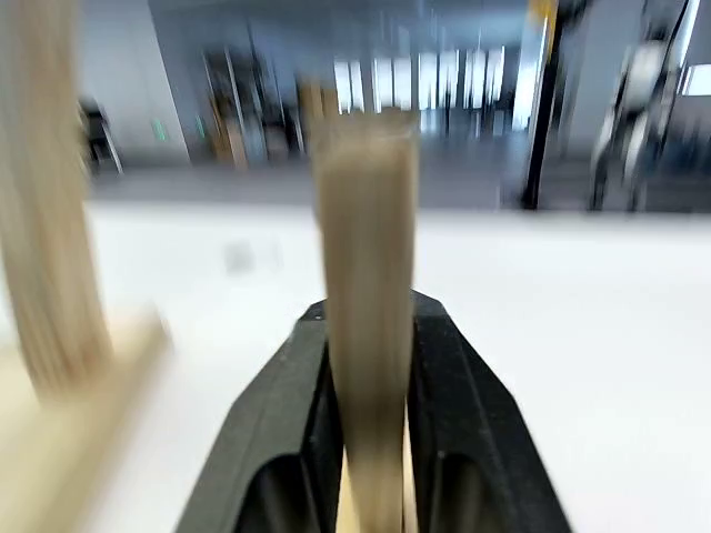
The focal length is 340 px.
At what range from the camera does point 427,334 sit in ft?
0.231

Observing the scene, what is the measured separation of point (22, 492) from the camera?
11.6 centimetres

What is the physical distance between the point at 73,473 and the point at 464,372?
0.500ft

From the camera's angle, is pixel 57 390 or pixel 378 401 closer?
pixel 378 401

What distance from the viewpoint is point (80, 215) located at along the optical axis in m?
0.149

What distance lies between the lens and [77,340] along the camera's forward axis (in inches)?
6.26

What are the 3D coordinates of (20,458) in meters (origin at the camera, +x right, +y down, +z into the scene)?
(-0.136, 0.069, 0.129)

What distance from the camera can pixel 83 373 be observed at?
16.4 centimetres

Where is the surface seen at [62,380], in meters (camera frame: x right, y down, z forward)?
(-0.144, 0.046, 0.158)

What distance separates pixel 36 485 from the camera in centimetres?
11.9

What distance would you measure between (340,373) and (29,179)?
0.502 ft

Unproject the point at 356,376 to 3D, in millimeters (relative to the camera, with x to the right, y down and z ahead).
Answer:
(-2, 17, 62)

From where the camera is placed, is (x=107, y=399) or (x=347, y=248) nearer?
(x=347, y=248)

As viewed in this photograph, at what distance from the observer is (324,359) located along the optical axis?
67 mm

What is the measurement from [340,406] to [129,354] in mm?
167

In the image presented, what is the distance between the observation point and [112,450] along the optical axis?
13.6 centimetres

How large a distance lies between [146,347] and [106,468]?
69 millimetres

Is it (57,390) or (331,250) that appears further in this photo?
(57,390)

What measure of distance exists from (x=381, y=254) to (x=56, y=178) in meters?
0.156

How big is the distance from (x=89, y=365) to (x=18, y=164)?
3.72 inches

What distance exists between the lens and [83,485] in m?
0.123
